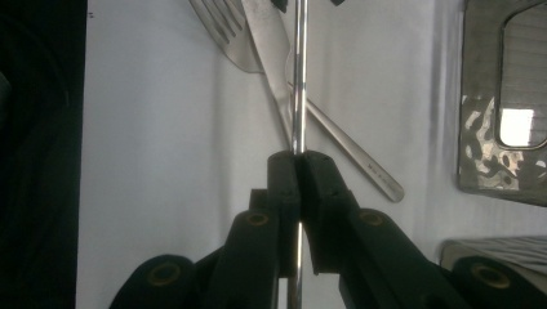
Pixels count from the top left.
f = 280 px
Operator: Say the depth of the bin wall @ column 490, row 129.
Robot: Its depth is about 18.4 cm.
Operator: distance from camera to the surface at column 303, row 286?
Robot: 18.6 cm or so.
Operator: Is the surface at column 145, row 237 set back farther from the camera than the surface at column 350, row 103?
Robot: No.
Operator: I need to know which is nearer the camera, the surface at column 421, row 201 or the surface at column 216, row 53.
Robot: Closer: the surface at column 216, row 53
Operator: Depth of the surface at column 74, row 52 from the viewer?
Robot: I'd estimate 20.8 cm.
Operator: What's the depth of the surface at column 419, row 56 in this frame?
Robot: About 20.2 cm from the camera.
